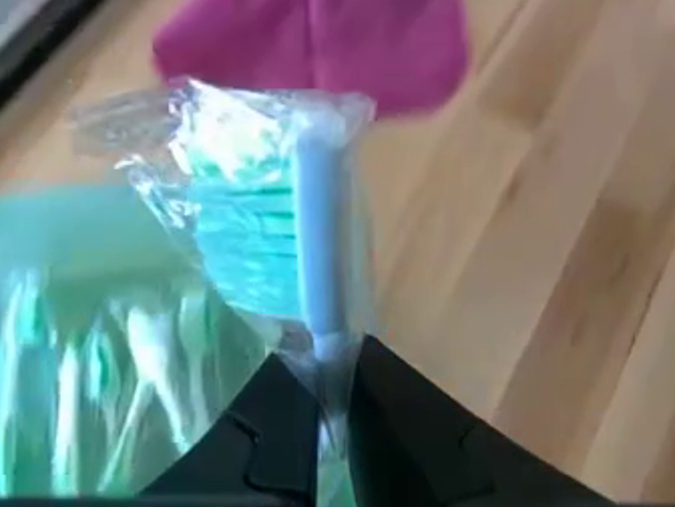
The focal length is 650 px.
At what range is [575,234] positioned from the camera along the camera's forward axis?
0.35 metres

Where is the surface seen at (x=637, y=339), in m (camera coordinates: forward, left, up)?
(0.331, -0.145, -0.042)

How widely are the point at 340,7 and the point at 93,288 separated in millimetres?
227

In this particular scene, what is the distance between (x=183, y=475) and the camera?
0.200 ft

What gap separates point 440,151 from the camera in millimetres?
374

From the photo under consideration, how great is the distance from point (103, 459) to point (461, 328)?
0.18 meters

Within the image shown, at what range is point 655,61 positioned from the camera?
16.12 inches

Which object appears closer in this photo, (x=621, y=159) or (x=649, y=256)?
(x=649, y=256)

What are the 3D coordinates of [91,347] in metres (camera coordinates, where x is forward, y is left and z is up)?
(0.298, 0.117, -0.044)

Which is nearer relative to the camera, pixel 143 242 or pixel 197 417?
pixel 197 417

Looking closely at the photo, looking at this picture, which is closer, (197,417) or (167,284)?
(197,417)

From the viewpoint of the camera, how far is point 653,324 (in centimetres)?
33.5

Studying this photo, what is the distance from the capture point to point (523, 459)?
6.8 cm

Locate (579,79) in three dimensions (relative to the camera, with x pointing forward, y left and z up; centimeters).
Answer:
(40.1, -14.1, 10.3)

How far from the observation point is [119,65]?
1.281ft

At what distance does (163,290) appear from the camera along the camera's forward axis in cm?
32.0

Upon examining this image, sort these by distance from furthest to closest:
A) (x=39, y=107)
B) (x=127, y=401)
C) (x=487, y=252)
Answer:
(x=39, y=107), (x=487, y=252), (x=127, y=401)

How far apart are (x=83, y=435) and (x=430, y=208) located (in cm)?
20.9

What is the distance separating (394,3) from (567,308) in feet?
0.70

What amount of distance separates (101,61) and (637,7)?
0.34 m

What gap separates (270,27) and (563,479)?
371 mm

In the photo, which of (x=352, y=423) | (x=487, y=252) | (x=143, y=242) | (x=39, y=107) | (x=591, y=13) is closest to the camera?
(x=352, y=423)

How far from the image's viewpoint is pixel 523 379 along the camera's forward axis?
319mm
